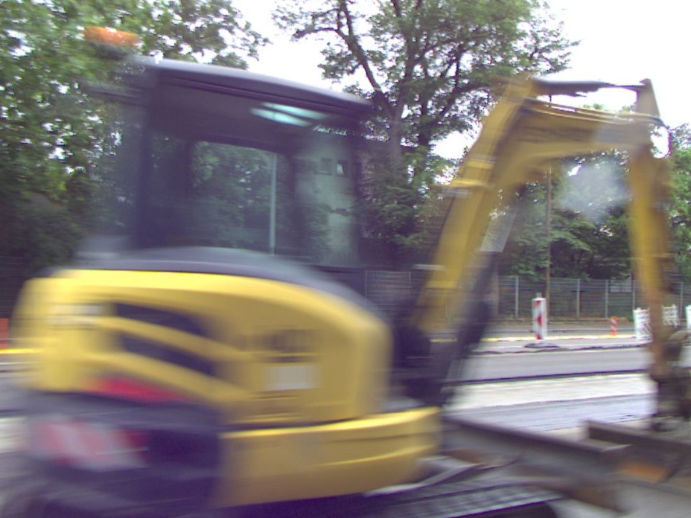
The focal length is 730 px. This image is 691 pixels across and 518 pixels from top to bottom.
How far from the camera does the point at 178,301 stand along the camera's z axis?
2.79 metres

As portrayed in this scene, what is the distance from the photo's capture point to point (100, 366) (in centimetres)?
284

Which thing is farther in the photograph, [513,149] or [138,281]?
[513,149]

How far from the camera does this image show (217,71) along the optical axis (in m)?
3.38

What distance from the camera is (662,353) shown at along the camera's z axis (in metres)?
6.18

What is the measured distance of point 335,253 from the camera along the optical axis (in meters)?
3.74

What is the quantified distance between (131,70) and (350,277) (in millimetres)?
1479

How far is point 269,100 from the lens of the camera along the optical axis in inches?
146

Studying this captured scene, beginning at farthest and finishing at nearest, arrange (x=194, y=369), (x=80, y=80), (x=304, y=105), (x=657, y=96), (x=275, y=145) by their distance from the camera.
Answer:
(x=657, y=96) → (x=275, y=145) → (x=304, y=105) → (x=80, y=80) → (x=194, y=369)

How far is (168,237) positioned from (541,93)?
283 centimetres

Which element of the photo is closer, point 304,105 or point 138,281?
point 138,281

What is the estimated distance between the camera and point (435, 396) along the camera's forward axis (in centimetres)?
409

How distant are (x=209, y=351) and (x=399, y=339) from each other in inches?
56.7

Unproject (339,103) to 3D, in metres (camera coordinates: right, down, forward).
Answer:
(-0.04, -0.76, 3.82)

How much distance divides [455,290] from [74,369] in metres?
2.35

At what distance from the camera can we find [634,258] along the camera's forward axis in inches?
239

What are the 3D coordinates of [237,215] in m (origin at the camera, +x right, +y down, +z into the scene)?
(-0.48, -0.19, 3.22)

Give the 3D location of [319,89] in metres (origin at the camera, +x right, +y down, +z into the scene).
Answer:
(-0.14, -0.82, 3.75)

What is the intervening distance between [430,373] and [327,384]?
3.79 feet

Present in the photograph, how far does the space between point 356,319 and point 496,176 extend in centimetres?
181

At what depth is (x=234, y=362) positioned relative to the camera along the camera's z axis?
2850mm

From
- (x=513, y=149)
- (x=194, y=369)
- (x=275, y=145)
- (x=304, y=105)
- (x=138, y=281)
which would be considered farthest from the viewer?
(x=513, y=149)

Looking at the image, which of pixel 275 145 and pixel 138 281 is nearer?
pixel 138 281
